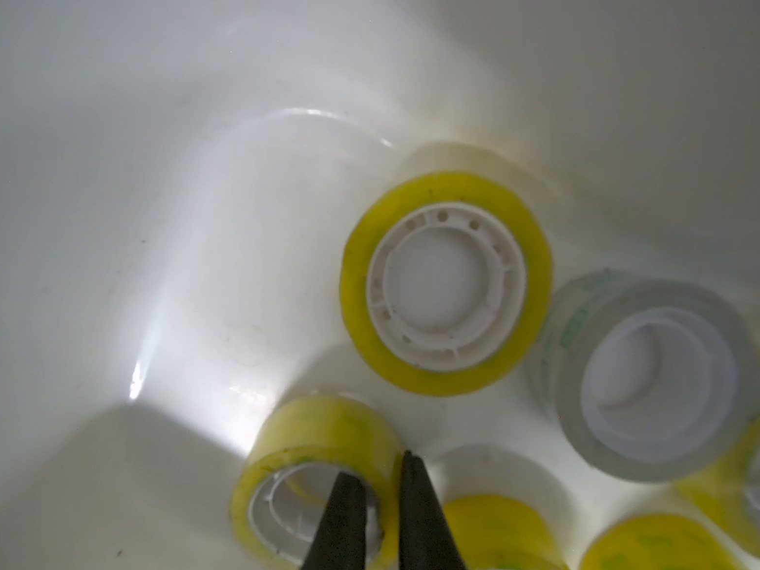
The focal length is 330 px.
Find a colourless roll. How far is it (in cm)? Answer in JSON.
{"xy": [643, 365], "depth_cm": 9.1}
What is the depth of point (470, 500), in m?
0.100
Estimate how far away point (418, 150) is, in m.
0.080
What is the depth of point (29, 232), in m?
0.089
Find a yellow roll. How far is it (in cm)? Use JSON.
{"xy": [503, 538], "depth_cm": 9.0}
